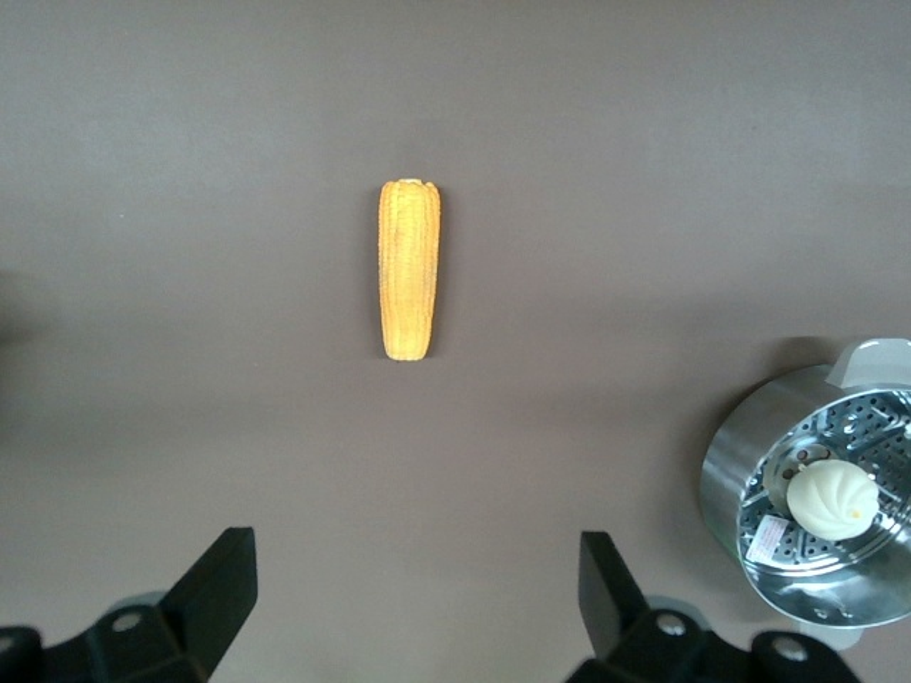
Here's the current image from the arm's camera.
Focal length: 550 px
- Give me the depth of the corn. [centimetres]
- About 44.4 centimetres.
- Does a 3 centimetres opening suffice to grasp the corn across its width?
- No.
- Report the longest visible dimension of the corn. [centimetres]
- About 15.3 centimetres.
